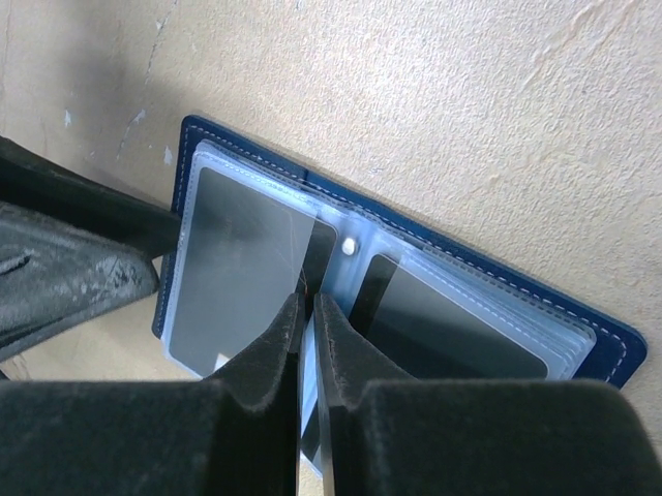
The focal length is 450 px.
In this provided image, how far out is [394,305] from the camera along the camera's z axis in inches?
5.31

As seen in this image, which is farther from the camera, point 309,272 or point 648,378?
point 309,272

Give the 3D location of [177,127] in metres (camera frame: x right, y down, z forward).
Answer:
(-0.059, -0.047, 0.172)

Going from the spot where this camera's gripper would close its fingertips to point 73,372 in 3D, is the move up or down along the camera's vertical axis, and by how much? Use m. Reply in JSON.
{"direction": "down", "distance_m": 0.061}

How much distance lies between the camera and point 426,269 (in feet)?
0.420

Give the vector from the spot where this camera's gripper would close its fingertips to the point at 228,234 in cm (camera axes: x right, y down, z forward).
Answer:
(-3.0, -2.3, 1.3)

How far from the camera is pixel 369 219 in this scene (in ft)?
0.444

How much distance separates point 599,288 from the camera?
0.110 meters

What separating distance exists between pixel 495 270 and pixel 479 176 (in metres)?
0.025

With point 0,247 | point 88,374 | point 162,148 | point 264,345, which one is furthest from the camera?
point 88,374

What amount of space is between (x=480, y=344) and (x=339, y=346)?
4.9 cm

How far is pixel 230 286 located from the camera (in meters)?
0.168

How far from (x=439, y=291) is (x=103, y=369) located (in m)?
0.211

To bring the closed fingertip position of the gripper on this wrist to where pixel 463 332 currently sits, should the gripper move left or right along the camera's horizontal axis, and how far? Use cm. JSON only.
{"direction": "right", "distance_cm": 4.4}

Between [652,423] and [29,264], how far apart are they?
16.7cm

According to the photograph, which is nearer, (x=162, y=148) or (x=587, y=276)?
(x=587, y=276)

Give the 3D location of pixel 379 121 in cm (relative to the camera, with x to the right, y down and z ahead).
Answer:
(1.4, -3.6, 12.9)

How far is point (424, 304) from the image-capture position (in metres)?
0.130

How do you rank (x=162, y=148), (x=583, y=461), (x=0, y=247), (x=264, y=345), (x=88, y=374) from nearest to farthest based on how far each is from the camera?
(x=583, y=461) → (x=264, y=345) → (x=0, y=247) → (x=162, y=148) → (x=88, y=374)

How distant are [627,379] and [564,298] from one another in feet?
0.080

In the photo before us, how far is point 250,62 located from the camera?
0.147m

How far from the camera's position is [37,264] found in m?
0.121

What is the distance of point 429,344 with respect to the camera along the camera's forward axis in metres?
0.132

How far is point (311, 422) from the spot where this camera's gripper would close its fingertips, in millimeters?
46

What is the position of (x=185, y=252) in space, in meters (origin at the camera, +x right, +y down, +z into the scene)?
(-0.058, 0.002, 0.176)

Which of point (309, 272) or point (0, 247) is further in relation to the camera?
point (309, 272)

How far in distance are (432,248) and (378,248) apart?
0.016 metres
